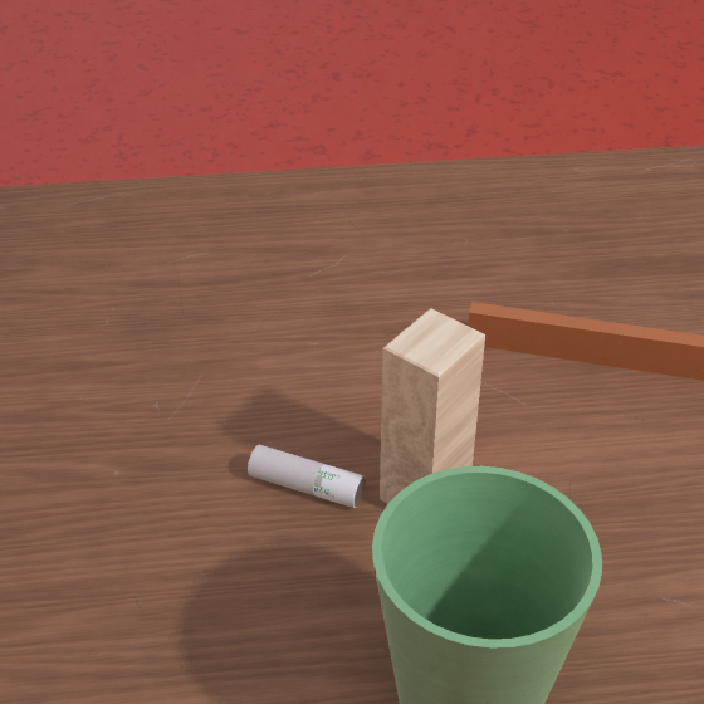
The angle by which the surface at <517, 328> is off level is 90 degrees.
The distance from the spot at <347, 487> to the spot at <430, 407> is 7 cm.
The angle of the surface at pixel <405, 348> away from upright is 89 degrees.
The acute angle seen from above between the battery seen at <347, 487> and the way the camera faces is 68 degrees.
